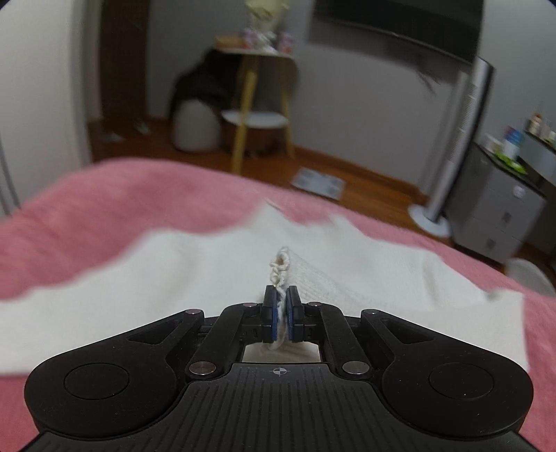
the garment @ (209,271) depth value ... 255mm.
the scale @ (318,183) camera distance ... 1478mm.
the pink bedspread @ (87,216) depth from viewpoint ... 292mm.
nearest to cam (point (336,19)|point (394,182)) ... Point (336,19).
